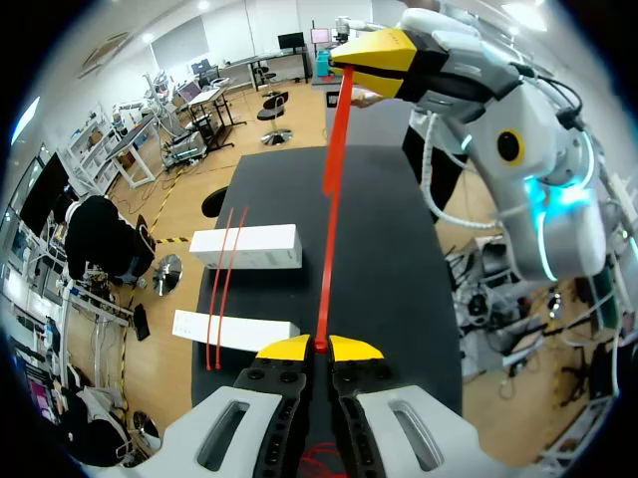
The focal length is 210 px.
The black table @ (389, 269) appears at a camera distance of 527 mm.
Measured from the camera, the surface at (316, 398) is 379 mm away.
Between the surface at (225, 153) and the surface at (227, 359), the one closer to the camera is the surface at (227, 359).
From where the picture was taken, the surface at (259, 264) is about 519 mm away.
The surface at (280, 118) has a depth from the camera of 2505 mm.
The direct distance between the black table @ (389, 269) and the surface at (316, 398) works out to 366 mm.
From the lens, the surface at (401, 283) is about 506 mm away.
